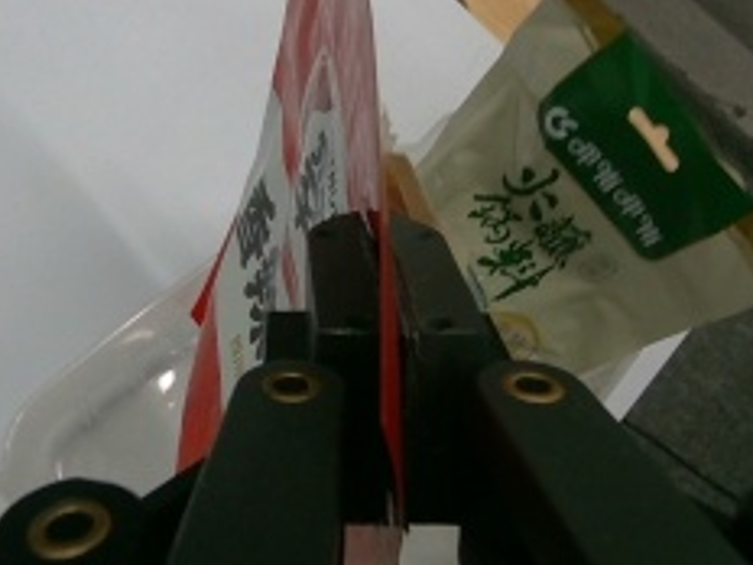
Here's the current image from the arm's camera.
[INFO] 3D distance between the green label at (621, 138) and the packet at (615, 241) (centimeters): 4.2
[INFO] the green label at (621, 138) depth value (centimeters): 24.5
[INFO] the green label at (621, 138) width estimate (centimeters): 4.5
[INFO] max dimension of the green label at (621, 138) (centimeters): 7.0
